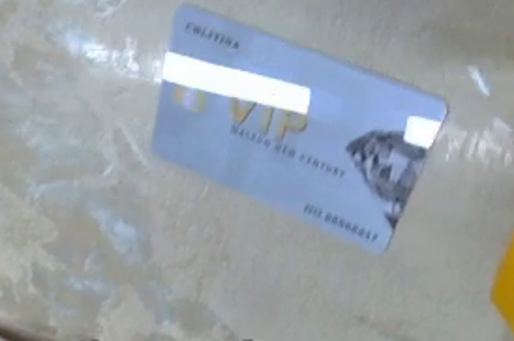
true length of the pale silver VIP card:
8.5 centimetres
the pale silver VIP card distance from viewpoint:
22.2 centimetres
